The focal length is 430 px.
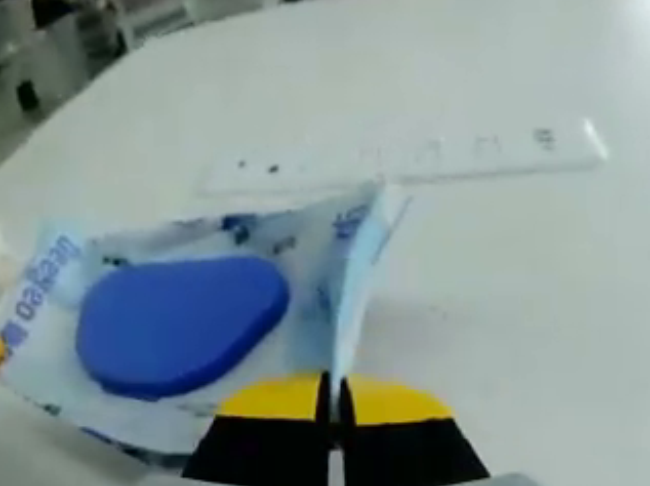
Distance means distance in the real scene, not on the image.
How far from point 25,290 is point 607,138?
370mm

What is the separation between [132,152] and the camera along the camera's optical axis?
408 millimetres

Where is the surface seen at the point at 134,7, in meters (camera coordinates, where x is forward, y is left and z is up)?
(2.187, 1.185, 1.400)

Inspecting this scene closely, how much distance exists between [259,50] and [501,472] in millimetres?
570

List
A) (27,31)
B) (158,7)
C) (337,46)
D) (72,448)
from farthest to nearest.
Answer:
(27,31)
(158,7)
(337,46)
(72,448)

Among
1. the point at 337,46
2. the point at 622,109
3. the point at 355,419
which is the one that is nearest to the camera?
the point at 355,419

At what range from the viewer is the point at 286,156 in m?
0.326

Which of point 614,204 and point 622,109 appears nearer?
point 614,204

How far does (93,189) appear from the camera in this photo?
0.371 m

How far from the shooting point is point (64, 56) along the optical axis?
3114mm

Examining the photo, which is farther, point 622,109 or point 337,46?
point 337,46

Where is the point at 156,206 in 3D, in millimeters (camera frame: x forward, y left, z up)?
(320, 131, 26)

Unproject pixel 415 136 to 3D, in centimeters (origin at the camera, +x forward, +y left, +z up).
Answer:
(30.4, -6.6, 7.7)

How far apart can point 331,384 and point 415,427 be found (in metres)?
0.030

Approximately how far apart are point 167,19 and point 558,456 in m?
2.761

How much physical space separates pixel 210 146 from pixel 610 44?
421mm

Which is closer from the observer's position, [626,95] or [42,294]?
[42,294]

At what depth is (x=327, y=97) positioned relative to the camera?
0.386 meters

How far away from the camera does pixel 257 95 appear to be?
433 mm

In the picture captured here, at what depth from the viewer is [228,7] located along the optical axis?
2.047 meters

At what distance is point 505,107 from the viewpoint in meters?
0.304

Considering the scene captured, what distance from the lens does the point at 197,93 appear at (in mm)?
485

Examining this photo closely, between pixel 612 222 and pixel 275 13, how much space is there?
0.713m
